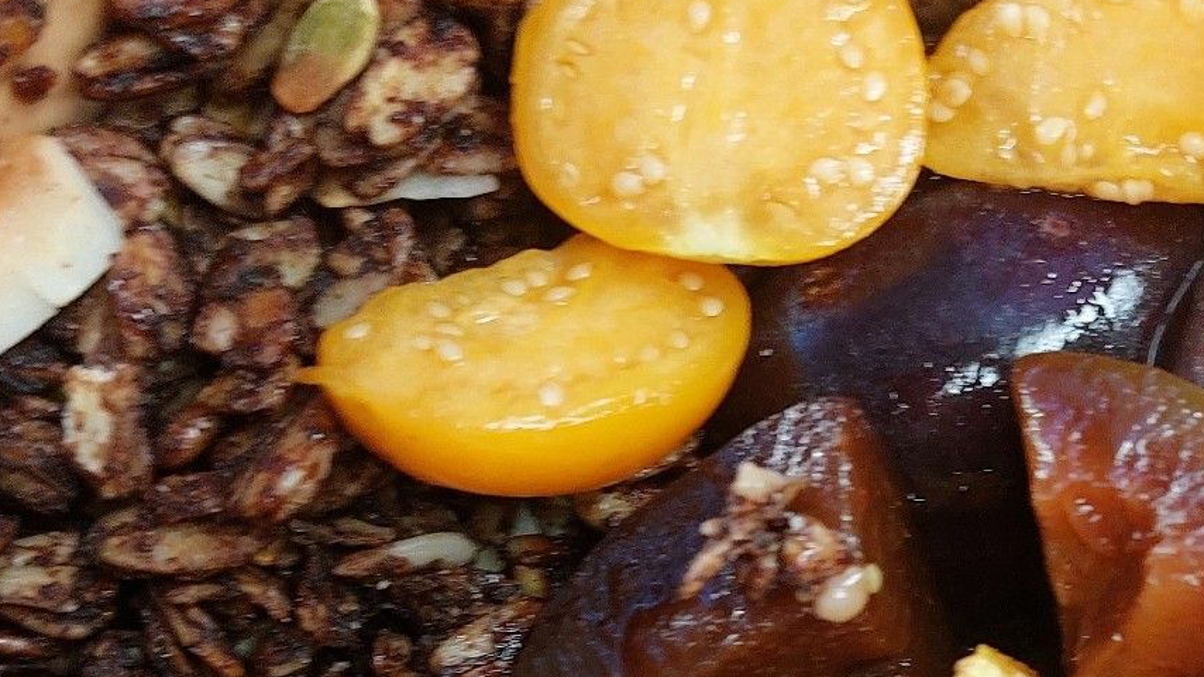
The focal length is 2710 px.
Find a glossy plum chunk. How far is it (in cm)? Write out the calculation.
Pixel: (966, 336)
Edges: (735, 421), (1197, 212)
Span in the image = √((1197 − 735)² + (421 − 212)²) = 507 px
Real span ≈ 2.3 cm
Depth = focal length × real span ÷ span in the image = 2710 × 2.3 ÷ 507 = 12.3 cm
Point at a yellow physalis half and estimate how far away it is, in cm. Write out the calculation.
Pixel: (537, 367)
Edges: (329, 395), (746, 333)
Span in the image = √((746 − 329)² + (395 − 333)²) = 422 px
Real span ≈ 1.9 cm
Depth = focal length × real span ÷ span in the image = 2710 × 1.9 ÷ 422 = 12.2 cm
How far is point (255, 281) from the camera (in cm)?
12.5
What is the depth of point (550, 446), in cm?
12.3
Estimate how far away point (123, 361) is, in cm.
12.3
